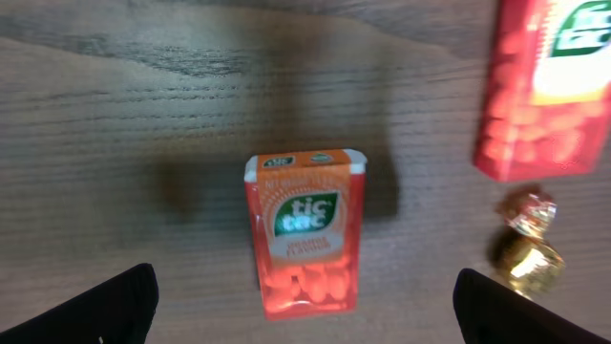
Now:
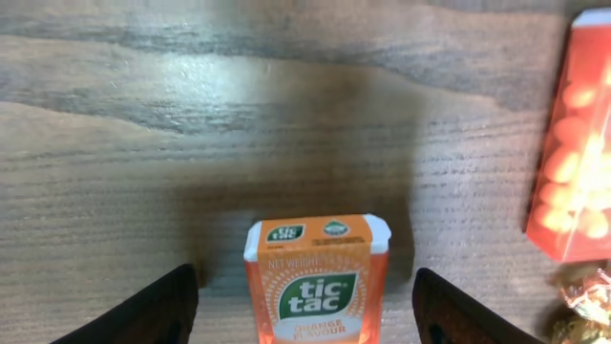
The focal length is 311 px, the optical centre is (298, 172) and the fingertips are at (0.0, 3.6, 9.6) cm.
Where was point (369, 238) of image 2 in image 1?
[349, 161]
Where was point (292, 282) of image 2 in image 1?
[285, 201]
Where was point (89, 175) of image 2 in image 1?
[106, 114]
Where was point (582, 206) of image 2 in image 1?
[517, 137]
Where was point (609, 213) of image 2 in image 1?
[536, 142]
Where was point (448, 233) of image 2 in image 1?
[414, 167]
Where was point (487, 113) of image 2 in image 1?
[442, 60]
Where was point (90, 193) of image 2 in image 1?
[108, 131]
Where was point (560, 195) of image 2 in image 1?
[501, 129]
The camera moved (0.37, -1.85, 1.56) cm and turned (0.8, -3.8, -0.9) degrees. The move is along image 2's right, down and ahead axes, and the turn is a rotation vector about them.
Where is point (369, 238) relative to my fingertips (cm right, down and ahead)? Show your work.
Match in image 1: (349, 161)
Lens distortion: small
With the camera's turn undone = (349, 161) rotated by (-0.8, 3.8, 0.9) degrees = (371, 166)
Disparity in y = 166 − 238 = -72 px
Pixels from centre = 166 − 172 = -6 px
Depth = (focal length × move down − pixels from centre × move ahead) / disparity = (311 × (-1.85) − (-6) × 1.56) / (-72) = (-575.35 − (-9.36)) / (-72) = -565.99 / (-72) = 7.9 cm
Right of the camera = (x − centre x) × depth / focal length = (369 − 298) × 7.9 / 311 = 1.8 cm
Down from the camera = (y − centre y) × depth / focal length = (238 − 172) × 7.9 / 311 = 1.7 cm
Offset = (right, down, depth) − fingertips = (1.8, 1.7, 7.9) − (0.0, 3.6, 9.6) = (1.8, -1.9, -1.7) cm
Is that point where the fingertips would close? no
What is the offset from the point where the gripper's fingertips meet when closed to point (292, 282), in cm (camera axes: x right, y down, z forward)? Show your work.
Match in image 1: (285, 201)
Lens distortion: small
With the camera's turn undone = (285, 201) rotated by (-0.8, 3.8, 0.9) degrees = (305, 205)
Disparity in y = 205 − 282 = -77 px
Pixels from centre = 205 − 172 = 33 px
Depth = (focal length × move down − pixels from centre × move ahead) / disparity = (311 × (-1.85) − 33 × 1.56) / (-77) = (-575.35 − 51.48) / (-77) = -626.83 / (-77) = 8.1 cm
Right of the camera = (x − centre x) × depth / focal length = (292 − 298) × 8.1 / 311 = -0.2 cm
Down from the camera = (y − centre y) × depth / focal length = (282 − 172) × 8.1 / 311 = 2.9 cm
Offset = (right, down, depth) − fingertips = (-0.2, 2.9, 8.1) − (0.0, 3.6, 9.6) = (-0.2, -0.7, -1.5) cm
Is that point where the fingertips would close? maybe
